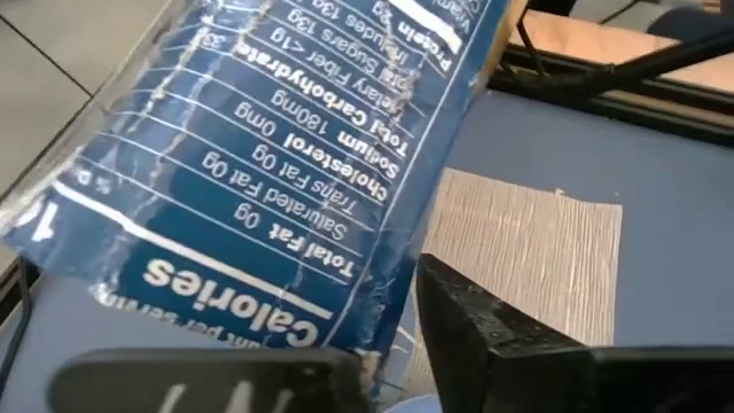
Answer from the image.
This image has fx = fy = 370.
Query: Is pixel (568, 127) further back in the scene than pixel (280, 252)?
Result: Yep.
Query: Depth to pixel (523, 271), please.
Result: 385 mm.
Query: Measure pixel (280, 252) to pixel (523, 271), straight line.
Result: 361 mm.
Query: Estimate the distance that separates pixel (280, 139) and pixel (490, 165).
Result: 401 mm.
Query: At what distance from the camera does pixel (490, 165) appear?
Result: 444 mm.
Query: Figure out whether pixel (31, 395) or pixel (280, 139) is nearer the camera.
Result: Pixel (280, 139).
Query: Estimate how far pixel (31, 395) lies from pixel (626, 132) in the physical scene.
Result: 704 mm.
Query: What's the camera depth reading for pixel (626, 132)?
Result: 460 mm.
